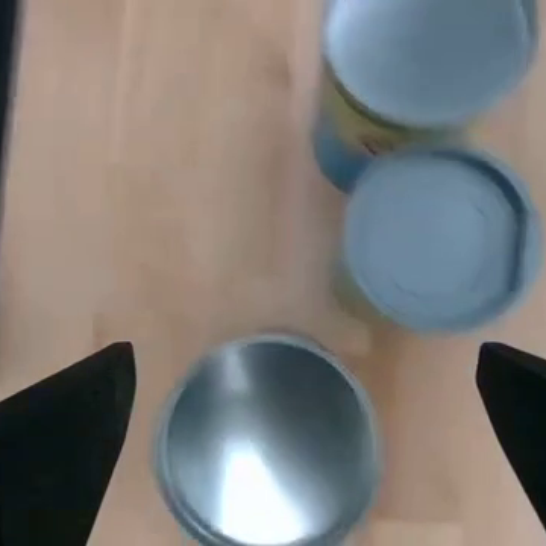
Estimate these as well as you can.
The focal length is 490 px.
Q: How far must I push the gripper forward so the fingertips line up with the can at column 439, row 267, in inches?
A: 2.4
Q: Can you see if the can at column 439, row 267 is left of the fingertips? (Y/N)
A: N.
